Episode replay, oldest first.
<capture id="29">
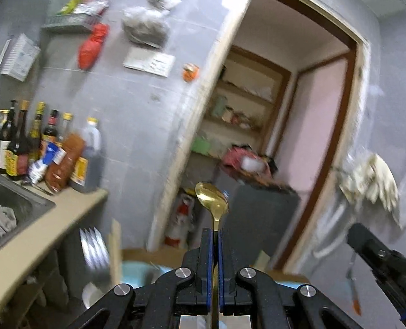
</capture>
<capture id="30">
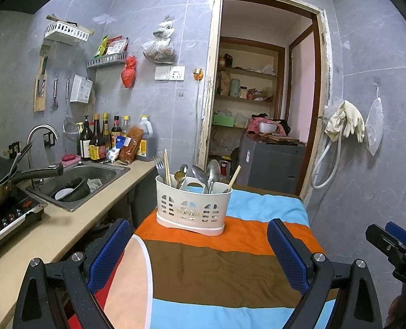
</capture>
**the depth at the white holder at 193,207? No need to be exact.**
about 40 cm

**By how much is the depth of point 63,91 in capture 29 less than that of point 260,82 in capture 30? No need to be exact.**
143 cm

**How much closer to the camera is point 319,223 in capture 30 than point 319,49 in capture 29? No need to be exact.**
49 cm

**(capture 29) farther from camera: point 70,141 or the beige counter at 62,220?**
point 70,141

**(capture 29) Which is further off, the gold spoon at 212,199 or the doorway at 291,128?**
the doorway

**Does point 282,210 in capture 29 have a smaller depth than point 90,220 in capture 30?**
no

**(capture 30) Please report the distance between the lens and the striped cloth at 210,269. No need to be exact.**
about 31 cm

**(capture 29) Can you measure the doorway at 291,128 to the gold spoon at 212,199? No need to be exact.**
about 178 cm

